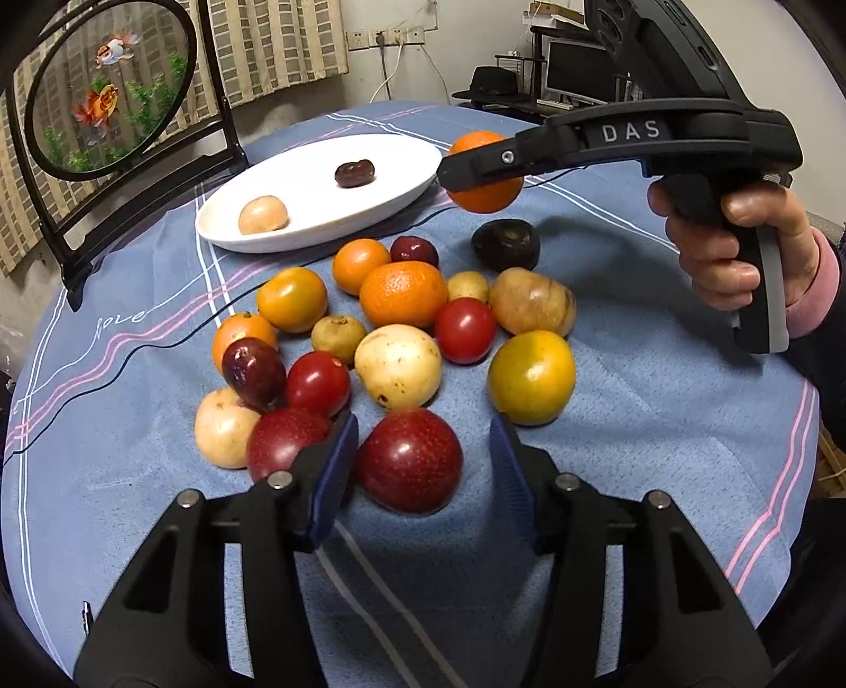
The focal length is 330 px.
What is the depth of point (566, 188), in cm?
27.9
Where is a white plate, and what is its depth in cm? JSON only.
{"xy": [327, 206], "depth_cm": 28.0}
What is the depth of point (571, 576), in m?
0.044
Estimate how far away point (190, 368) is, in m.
0.170
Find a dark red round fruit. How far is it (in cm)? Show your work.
Pixel: (465, 326)
Edge pixels: (458, 363), (471, 298)
Apparent size = √((471 - 458)² + (363 - 298)²) = 66 px
True size ≈ 3.2 cm
Depth = focal length × true size / apparent size = 330 × 3.2 / 66 = 16.0 cm
